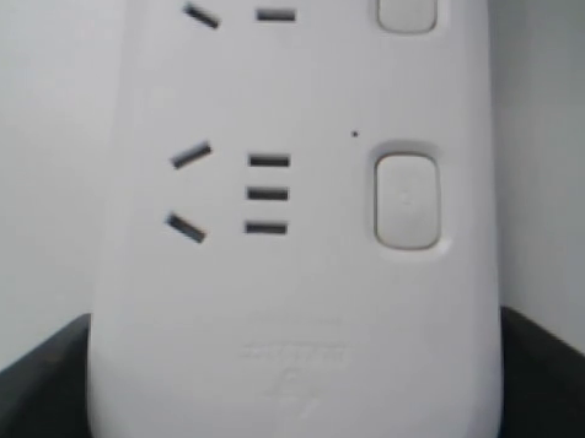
### Camera-to-power strip at (293, 306) range?
I'd say 9.8 cm.

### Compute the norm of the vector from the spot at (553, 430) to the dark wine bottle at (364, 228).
No dark wine bottle in view, so I can't say.

